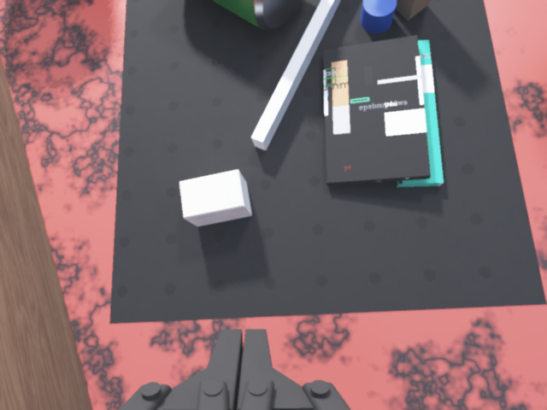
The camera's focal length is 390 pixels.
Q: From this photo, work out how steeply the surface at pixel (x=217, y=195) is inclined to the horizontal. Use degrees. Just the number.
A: 0
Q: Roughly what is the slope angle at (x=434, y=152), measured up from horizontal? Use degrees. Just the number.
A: 0
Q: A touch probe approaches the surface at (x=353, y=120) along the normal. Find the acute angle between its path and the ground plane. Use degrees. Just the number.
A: 81
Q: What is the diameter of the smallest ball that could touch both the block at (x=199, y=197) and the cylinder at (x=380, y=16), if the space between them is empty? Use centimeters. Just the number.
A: 16.5
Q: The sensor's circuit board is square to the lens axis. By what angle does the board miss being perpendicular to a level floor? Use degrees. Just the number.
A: 75
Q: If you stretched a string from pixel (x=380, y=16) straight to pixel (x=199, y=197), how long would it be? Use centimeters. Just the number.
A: 20.2
